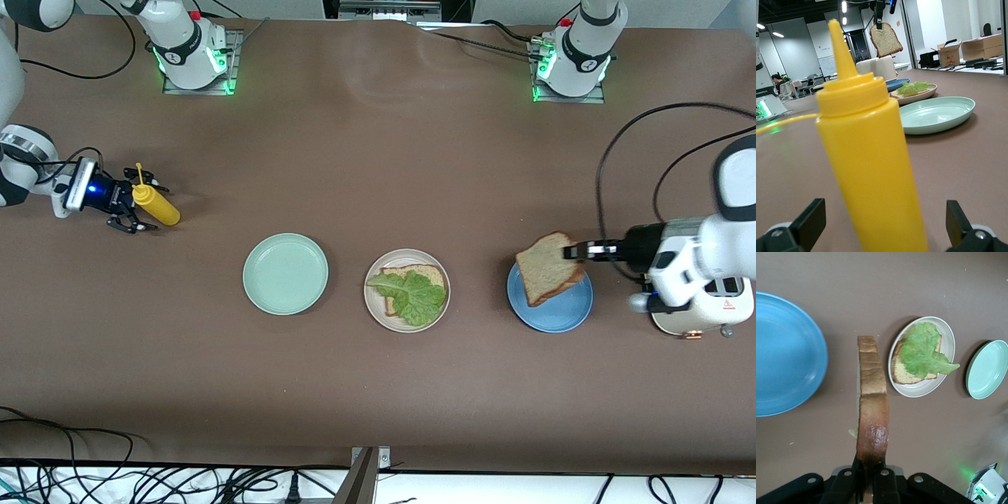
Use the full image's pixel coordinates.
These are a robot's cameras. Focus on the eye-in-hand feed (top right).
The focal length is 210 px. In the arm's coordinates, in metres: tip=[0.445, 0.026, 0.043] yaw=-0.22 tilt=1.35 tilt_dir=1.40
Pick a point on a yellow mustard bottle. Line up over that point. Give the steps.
Yellow mustard bottle: at (871, 170)
Where the gripper would land: (901, 248)
Gap right in the image ~ 0.007 m (as if seen from straight overhead; perspective puts the point's pixel left of the landing spot)
Gap up in the image ~ -0.041 m (as if seen from straight overhead; perspective puts the point's pixel above the landing spot)
Image right, in the arm's axes = (cos(yaw), sin(yaw)) = (cos(-0.22), sin(-0.22)) = (0.976, -0.218)
Image up, in the arm's axes = (-sin(yaw), cos(yaw)) = (0.218, 0.976)
Move = gap right * image right + gap up * image up = 0.007 * (0.976, -0.218) + (-0.041) * (0.218, 0.976) = (-0.002, -0.042) m
Target = tip + move = (0.445, 0.026) + (-0.002, -0.042) = (0.443, -0.016) m
Length of the move = sqrt((-0.002)**2 + (-0.042)**2) = 0.042 m
Lined up to begin with (within 0.02 m)? 0.042 >= 0.02, so no
